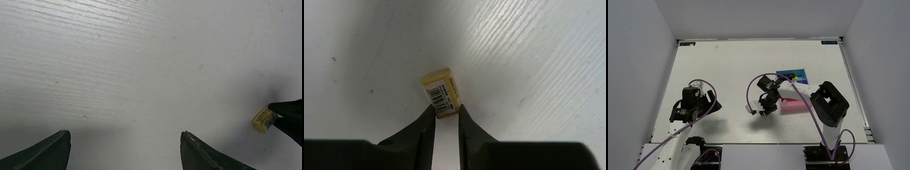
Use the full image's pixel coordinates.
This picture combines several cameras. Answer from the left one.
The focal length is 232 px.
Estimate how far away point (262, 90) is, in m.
0.316
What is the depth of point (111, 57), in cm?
22.2
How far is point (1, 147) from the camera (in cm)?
20.5
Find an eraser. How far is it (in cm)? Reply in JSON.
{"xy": [264, 119], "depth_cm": 31.4}
